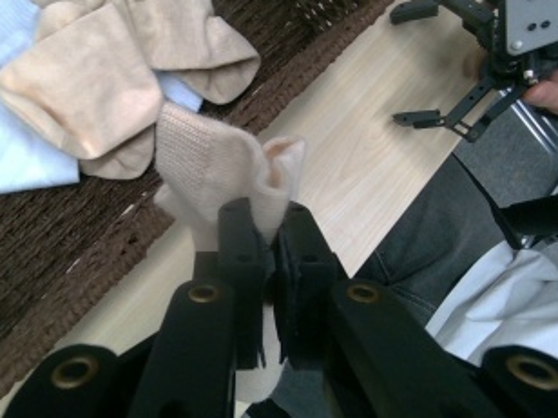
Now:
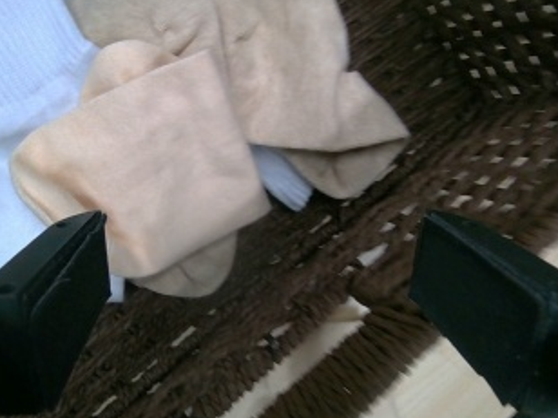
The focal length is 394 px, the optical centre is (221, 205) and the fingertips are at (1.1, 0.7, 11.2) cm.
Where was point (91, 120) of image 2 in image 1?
[43, 54]
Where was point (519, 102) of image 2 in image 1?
[330, 30]
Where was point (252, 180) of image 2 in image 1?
[156, 90]
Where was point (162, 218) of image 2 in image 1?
[97, 117]
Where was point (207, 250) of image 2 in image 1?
[134, 145]
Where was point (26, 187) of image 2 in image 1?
[5, 98]
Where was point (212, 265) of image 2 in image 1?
[138, 155]
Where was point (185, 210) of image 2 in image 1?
[113, 112]
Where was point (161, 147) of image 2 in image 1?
[91, 69]
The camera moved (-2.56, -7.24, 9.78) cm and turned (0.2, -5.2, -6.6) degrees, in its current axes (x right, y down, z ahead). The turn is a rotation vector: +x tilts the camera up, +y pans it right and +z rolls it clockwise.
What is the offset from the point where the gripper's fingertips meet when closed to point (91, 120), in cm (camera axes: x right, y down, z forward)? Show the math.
In image 1: (43, 54)
Lens distortion: small
Corrected for the turn = (43, 54) rotated by (-0.2, 5.2, 6.6) degrees = (102, 44)
Disparity in y = 44 - 120 = -76 px
Pixels from centre = 44 - 205 = -161 px
Depth = (focal length * move down - pixels from centre * move ahead) / disparity = (394 * (-7.24) - (-161) * 9.78) / (-76) = (-2852.56 - (-1574.58)) / (-76) = -1277.98 / (-76) = 16.8 cm
Right of the camera = (x - centre x) * depth / focal length = (91 - 221) * 16.8 / 394 = -5.5 cm
Down from the camera = (y - centre y) * depth / focal length = (120 - 205) * 16.8 / 394 = -3.6 cm
From the fingertips = (right, down, depth) - fingertips = (-5.5, -3.6, 16.8) - (1.1, 0.7, 11.2) = (-6.6, -4.3, 5.6) cm
Between the fingers? no
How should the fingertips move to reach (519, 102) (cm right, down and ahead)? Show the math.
In image 1: (330, 30)
Lens distortion: small
Corrected for the turn = (330, 30) rotated by (-0.2, 5.2, 6.6) degrees = (390, 42)
Disparity in x = 390 - 519 = -129 px
Pixels from centre = 390 - 221 = 169 px
Depth = (focal length * move right - pixels from centre * move ahead) / disparity = (394 * (-2.56) - 169 * 9.78) / (-129) = (-1008.64 - 1652.82) / (-129) = -2661.46 / (-129) = 20.6 cm
Right of the camera ≈ 15.8 cm
Down from the camera ≈ -5.5 cm
From the fingertips = (right, down, depth) - fingertips = (15.8, -5.5, 20.6) - (1.1, 0.7, 11.2) = (14.7, -6.2, 9.4) cm
Between the fingers? no
